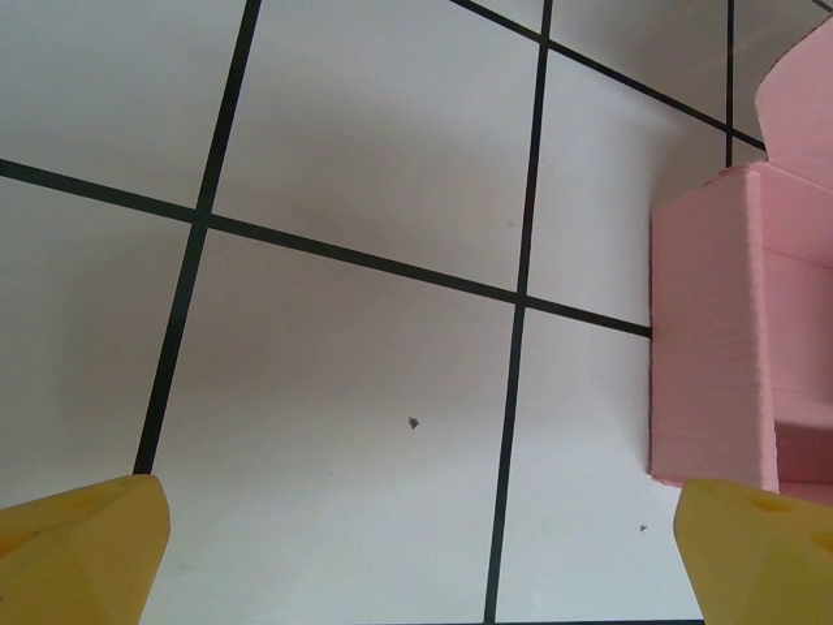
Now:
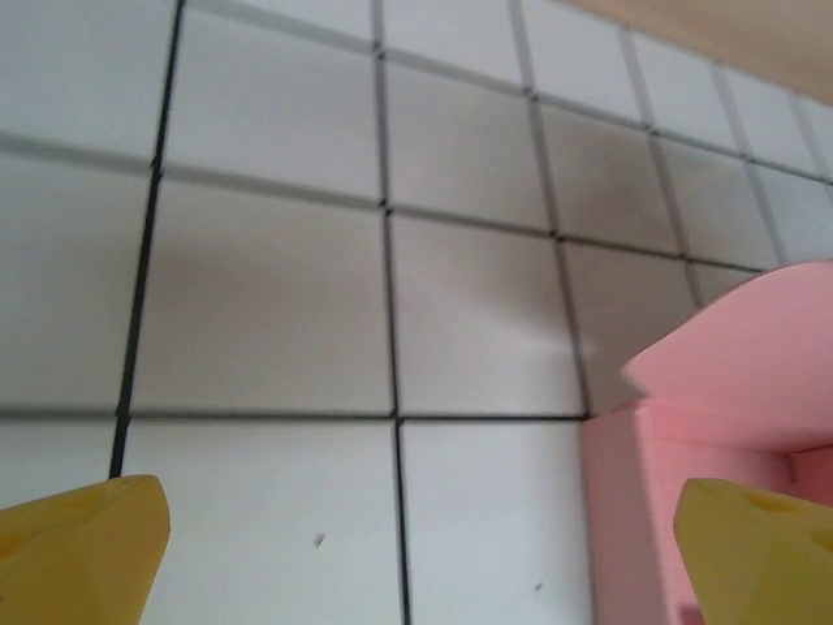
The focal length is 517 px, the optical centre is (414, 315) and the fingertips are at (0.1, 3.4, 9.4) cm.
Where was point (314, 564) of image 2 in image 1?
[402, 451]
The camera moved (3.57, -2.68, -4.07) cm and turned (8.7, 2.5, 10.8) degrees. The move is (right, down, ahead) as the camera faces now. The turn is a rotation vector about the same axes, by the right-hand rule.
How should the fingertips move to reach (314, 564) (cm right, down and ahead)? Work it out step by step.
Match in image 1: (402, 451)
Lens distortion: small
Without the rotation = (402, 451) rotated by (-8.7, -2.5, -10.8) degrees = (413, 541)
Shift in x = 413 − 314 = 99 px
Pixels from centre = 413 − 414 = -1 px
Depth = (focal length × move right − pixels from centre × move ahead) / shift = (517 × 3.57 − (-1) × (-4.07)) / 99 = (1845.69 − 4.07) / 99 = 1841.62 / 99 = 18.6 cm
Right of the camera = (x − centre x) × depth / focal length = (314 − 414) × 18.6 / 517 = -3.6 cm
Down from the camera = (y − centre y) × depth / focal length = (564 − 315) × 18.6 / 517 = 9.0 cm
Offset = (right, down, depth) − fingertips = (-3.6, 9.0, 18.6) − (0.1, 3.4, 9.4) = (-3.7, 5.6, 9.2) cm
Between the fingers? no
